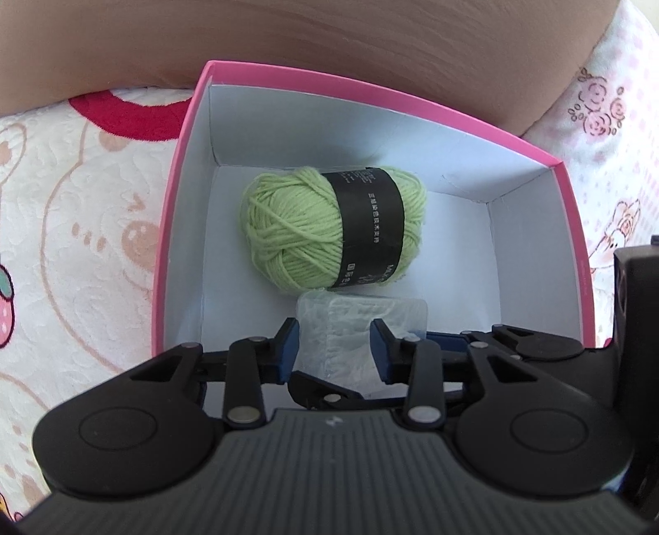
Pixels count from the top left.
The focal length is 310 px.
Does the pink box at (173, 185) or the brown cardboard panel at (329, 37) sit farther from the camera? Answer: The brown cardboard panel.
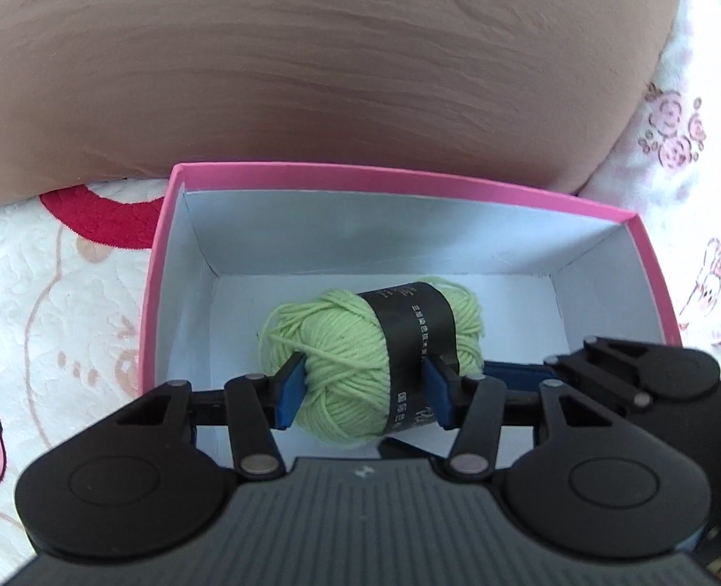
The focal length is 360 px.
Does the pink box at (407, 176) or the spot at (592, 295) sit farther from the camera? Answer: The spot at (592, 295).
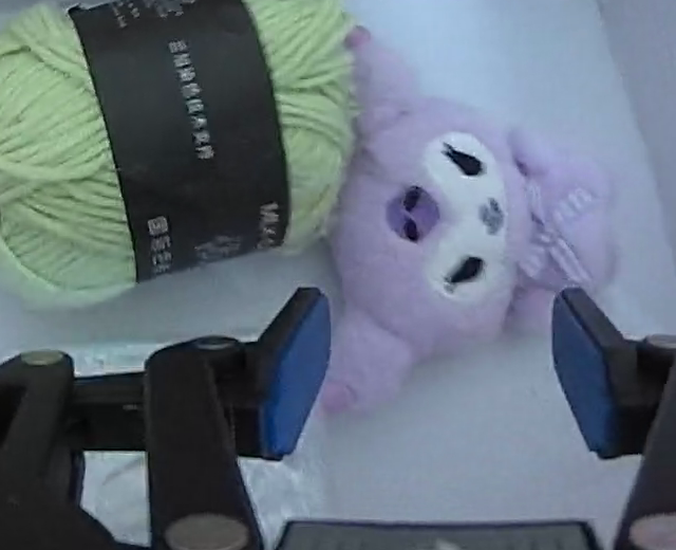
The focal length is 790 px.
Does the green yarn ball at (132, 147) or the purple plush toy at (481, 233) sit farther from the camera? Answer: The purple plush toy.
